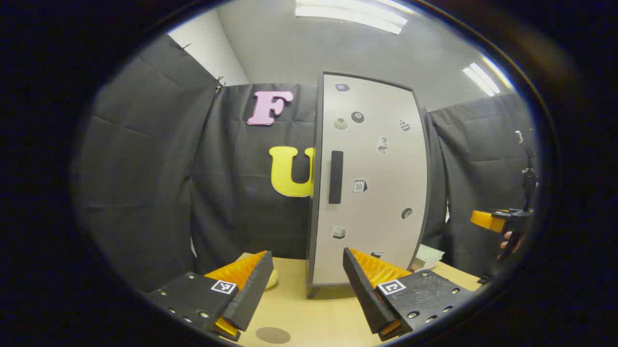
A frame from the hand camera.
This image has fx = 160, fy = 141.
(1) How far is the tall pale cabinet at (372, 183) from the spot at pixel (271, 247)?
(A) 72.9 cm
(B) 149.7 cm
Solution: A
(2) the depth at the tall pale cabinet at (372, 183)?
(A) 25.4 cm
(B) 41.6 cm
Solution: B
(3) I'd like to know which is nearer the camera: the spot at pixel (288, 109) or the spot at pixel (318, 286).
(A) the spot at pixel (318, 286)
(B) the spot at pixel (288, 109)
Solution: A
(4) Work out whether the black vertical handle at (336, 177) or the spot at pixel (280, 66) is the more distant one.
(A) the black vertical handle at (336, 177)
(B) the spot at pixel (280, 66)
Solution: B
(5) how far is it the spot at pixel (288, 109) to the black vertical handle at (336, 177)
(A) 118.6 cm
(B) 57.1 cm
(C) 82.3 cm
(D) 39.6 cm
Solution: C
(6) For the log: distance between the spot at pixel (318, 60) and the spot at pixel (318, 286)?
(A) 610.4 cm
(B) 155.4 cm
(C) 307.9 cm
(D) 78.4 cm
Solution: C
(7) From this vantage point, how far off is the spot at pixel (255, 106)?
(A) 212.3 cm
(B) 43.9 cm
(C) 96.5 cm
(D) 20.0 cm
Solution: C
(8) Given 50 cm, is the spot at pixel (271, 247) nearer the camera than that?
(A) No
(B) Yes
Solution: A
